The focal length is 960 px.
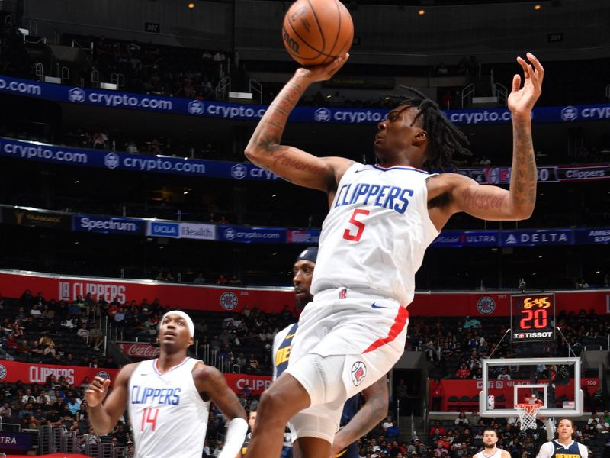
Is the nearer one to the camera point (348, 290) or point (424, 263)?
point (348, 290)

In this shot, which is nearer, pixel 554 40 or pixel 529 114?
pixel 529 114

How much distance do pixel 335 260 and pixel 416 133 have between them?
0.85m

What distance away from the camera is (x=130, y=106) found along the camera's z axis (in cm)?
3503

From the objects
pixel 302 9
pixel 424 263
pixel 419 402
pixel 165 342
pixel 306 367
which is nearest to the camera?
pixel 306 367

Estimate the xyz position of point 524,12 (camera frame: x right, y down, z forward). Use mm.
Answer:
(9346, -9216, 40844)

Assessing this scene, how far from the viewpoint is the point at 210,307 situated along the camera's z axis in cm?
3481

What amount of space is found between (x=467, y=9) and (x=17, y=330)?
23.6 m

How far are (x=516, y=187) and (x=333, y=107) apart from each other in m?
32.8

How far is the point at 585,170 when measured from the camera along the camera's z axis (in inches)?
1372

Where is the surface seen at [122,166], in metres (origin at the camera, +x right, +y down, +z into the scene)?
(-6.65, -2.29, 34.91)

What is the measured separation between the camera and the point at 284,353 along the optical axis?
6.18m

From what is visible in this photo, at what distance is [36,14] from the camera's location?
1503 inches

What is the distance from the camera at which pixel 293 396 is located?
13.0ft

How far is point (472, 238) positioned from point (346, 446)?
30.7 m

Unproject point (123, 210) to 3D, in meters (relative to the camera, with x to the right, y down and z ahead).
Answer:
(-6.70, -0.69, 35.28)

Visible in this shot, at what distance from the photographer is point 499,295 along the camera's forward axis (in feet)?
113

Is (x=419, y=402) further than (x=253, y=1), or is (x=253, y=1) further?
(x=253, y=1)

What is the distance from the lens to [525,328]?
925 inches

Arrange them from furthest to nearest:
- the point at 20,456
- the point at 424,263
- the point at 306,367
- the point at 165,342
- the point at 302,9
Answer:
the point at 424,263 > the point at 20,456 > the point at 165,342 > the point at 302,9 > the point at 306,367

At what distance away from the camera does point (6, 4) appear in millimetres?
38000

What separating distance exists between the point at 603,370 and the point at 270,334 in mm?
10942

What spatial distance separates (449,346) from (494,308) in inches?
135
